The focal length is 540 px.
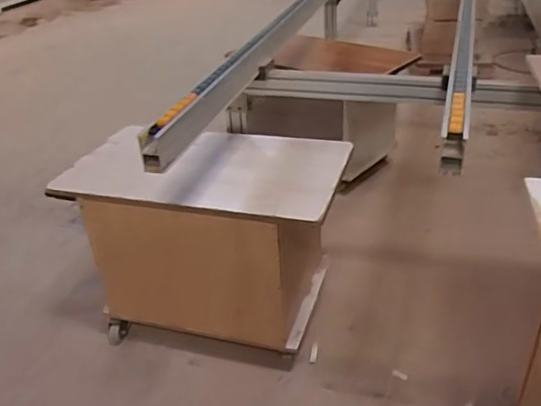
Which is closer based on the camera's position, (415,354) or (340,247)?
(415,354)

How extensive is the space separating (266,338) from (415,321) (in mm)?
522

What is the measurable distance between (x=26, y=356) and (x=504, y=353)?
1.473m

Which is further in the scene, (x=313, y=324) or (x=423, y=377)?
(x=313, y=324)

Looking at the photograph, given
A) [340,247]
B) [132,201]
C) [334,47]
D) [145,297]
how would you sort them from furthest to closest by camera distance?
[334,47], [340,247], [145,297], [132,201]

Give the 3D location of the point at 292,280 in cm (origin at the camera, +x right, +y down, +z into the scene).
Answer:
(6.9, 23.9, 165.9)

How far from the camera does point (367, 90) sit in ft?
6.197

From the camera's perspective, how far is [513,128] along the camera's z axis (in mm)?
2684

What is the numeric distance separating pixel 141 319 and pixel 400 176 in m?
1.501

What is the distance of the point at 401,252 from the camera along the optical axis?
7.034 feet

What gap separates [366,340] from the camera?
173.7 cm

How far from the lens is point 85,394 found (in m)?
1.640

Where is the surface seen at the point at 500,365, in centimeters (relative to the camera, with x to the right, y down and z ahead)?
(66.4, 46.9, 154.6)

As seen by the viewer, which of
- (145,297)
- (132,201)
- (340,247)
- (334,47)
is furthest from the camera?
(334,47)

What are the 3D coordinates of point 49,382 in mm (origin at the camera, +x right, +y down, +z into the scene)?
(-681, 553, 1653)

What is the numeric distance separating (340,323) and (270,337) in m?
0.310

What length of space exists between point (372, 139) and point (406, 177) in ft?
0.822

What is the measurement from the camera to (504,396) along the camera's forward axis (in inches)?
57.53

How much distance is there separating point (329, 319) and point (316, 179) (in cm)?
54.1

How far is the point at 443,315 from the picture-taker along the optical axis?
1.767 meters

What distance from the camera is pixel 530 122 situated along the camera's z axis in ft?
8.777

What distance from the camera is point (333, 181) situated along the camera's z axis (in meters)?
1.512

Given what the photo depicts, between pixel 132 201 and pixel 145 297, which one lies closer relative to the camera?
pixel 132 201
